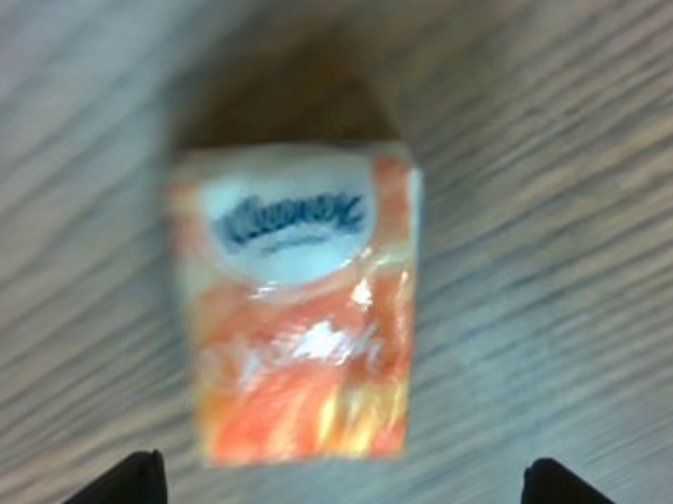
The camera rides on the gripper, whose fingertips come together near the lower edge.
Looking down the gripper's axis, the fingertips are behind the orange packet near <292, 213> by 1.4 in.
